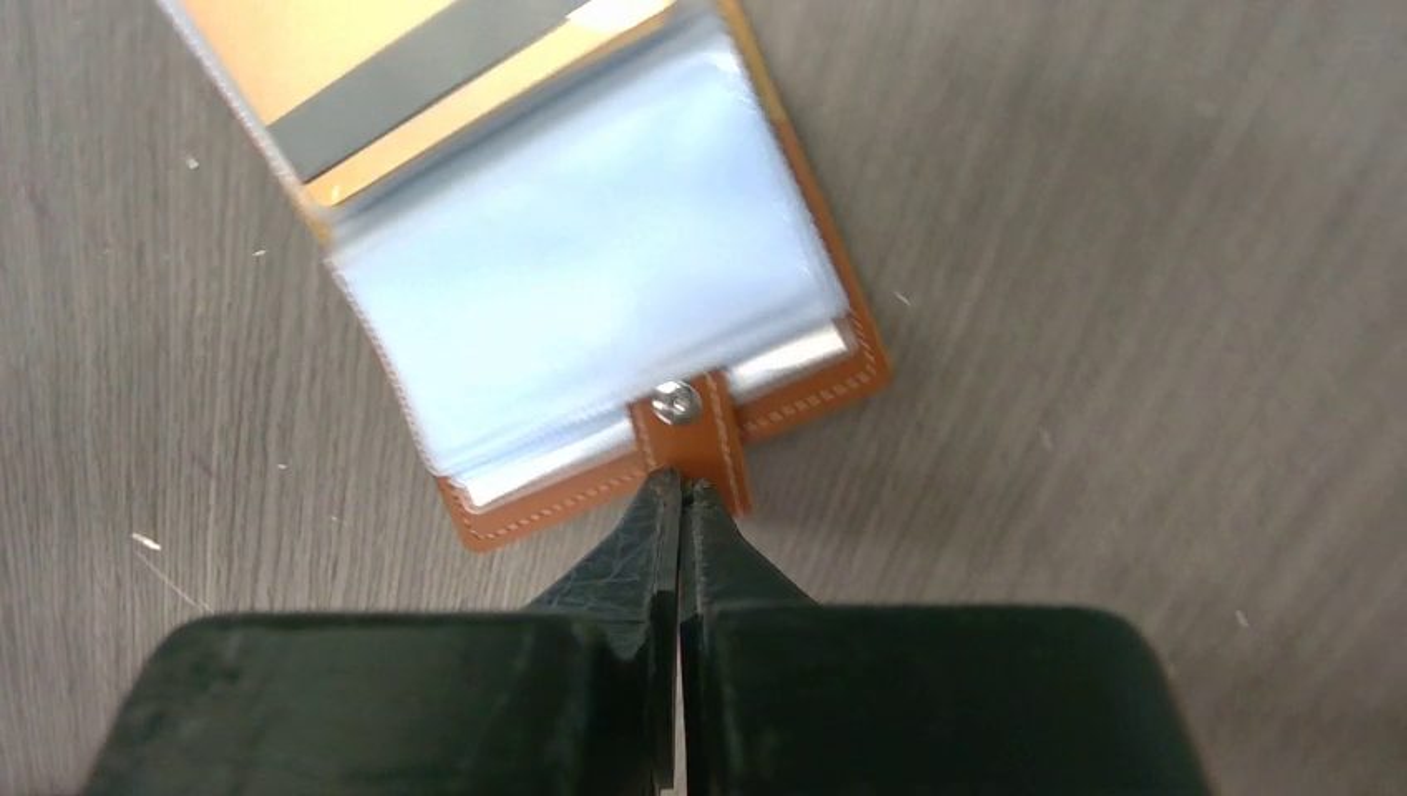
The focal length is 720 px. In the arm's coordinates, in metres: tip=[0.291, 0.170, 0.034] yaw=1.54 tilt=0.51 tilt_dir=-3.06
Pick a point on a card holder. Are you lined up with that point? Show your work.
Card holder: pixel (588, 261)
Where the gripper would land: (688, 443)
Gap right in the picture: about -0.019 m
Gap up in the picture: about 0.045 m
Picture right, in the arm's axes = (cos(yaw), sin(yaw)) = (cos(1.54), sin(1.54)) = (0.031, 1.000)
Picture up, in the arm's axes = (-sin(yaw), cos(yaw)) = (-1.000, 0.031)
Move = gap right * picture right + gap up * picture up = -0.019 * (0.031, 1.000) + 0.045 * (-1.000, 0.031) = (-0.046, -0.018) m
New position = tip + move = (0.291, 0.170) + (-0.046, -0.018) = (0.245, 0.152) m
Length of the move = sqrt((-0.046)^2 + (-0.018)^2) = 0.049 m
Lined up (within 0.02 m)? 0.049 >= 0.02, so no
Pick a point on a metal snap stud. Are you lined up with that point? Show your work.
Metal snap stud: pixel (676, 402)
Where the gripper would land: (688, 443)
Gap right in the picture: about -0.002 m
Gap up in the picture: about 0.017 m
Picture right, in the arm's axes = (cos(yaw), sin(yaw)) = (cos(1.54), sin(1.54)) = (0.031, 1.000)
Picture up, in the arm's axes = (-sin(yaw), cos(yaw)) = (-1.000, 0.031)
Move = gap right * picture right + gap up * picture up = -0.002 * (0.031, 1.000) + 0.017 * (-1.000, 0.031) = (-0.017, -0.001) m
New position = tip + move = (0.291, 0.170) + (-0.017, -0.001) = (0.274, 0.169) m
Length of the move = sqrt((-0.017)^2 + (-0.001)^2) = 0.017 m
Lined up (within 0.02 m)? 0.017 < 0.02, so yes
